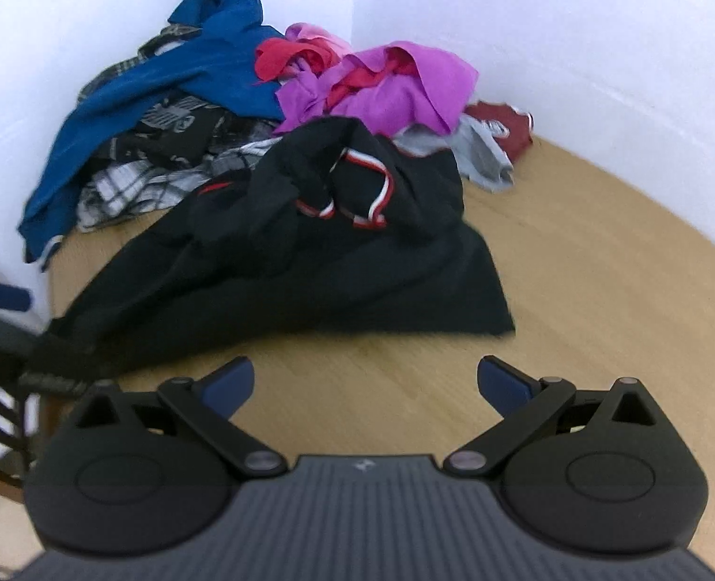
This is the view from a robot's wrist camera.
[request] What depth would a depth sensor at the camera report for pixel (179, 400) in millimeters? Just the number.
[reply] 85
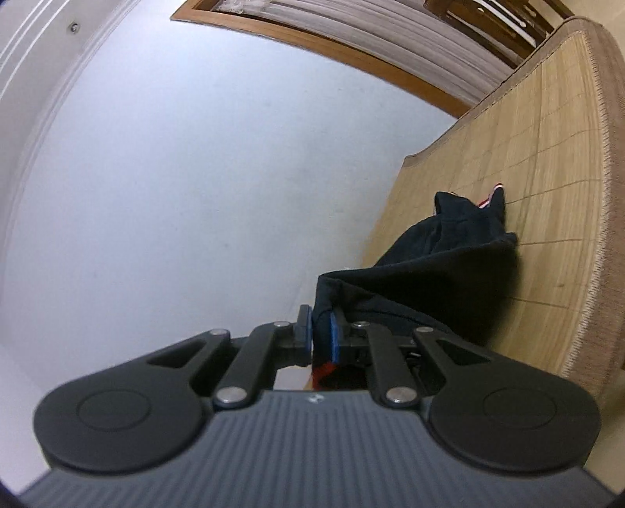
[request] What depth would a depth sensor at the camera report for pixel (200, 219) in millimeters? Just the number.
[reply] 999
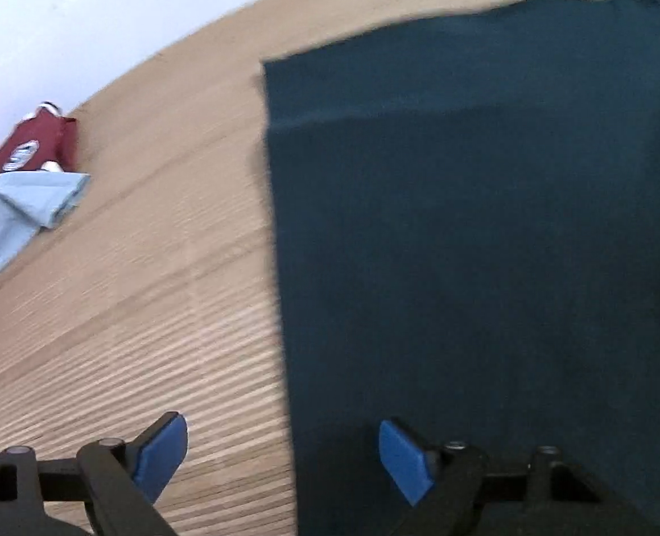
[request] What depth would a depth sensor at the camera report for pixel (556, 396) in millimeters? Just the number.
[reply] 160
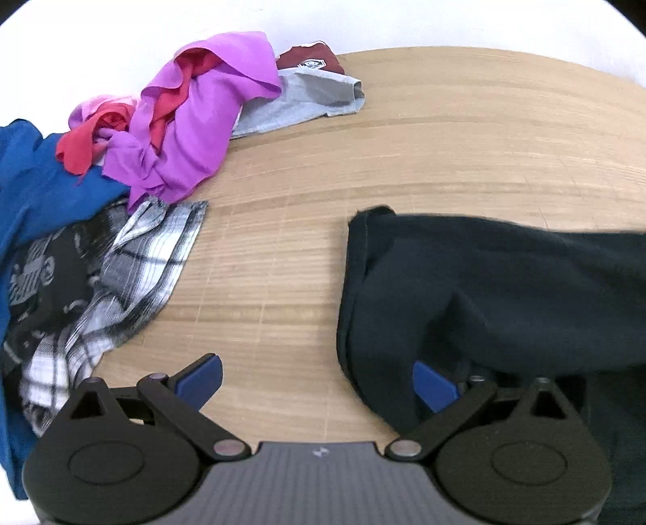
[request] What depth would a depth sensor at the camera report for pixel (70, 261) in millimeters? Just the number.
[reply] 273
